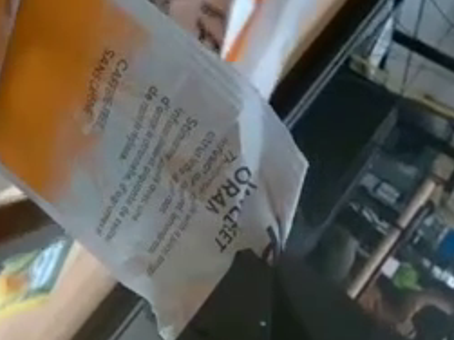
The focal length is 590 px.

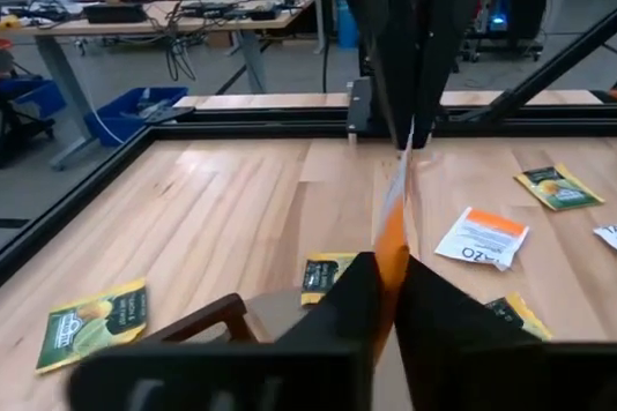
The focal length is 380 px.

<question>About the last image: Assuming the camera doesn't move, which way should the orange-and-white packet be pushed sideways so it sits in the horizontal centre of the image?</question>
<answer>left</answer>
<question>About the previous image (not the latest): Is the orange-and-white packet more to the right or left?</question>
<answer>left</answer>
